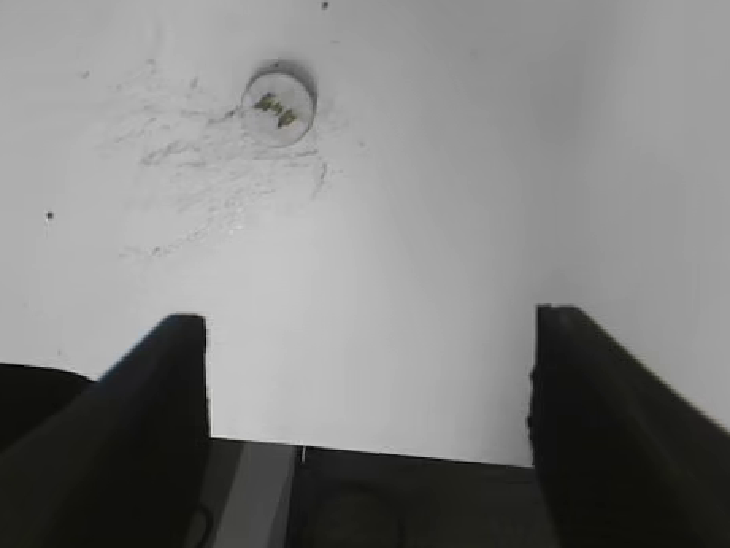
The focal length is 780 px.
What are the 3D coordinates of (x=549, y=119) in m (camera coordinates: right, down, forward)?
(0.077, -0.064, 0.317)

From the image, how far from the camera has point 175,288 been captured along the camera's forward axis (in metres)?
0.33

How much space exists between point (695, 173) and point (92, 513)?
306mm

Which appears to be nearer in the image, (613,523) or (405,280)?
(613,523)

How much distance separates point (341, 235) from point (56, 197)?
4.62 inches

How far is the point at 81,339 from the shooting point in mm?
338

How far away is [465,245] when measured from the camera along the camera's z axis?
13.08 inches

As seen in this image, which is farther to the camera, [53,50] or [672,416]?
[53,50]

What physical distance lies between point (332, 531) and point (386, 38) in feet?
3.34

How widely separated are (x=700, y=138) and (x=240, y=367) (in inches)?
8.60

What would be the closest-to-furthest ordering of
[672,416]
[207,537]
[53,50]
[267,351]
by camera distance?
[672,416] < [53,50] < [267,351] < [207,537]

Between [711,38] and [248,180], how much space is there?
198 mm

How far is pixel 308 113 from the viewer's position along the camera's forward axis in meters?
0.30

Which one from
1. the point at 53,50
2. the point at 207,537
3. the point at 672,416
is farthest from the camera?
the point at 207,537

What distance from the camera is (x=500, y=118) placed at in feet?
1.04

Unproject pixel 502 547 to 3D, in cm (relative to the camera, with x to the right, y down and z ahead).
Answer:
(21.0, 41.5, 123.3)

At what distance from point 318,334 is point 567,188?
124 mm

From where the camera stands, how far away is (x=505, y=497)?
47.85 inches

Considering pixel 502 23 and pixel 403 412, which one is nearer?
pixel 502 23

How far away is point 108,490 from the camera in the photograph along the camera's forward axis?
8.1 centimetres

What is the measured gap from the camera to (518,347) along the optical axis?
0.35 metres

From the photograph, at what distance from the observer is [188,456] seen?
0.11 m

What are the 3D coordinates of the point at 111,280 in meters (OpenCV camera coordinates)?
(-0.106, 0.002, 0.331)
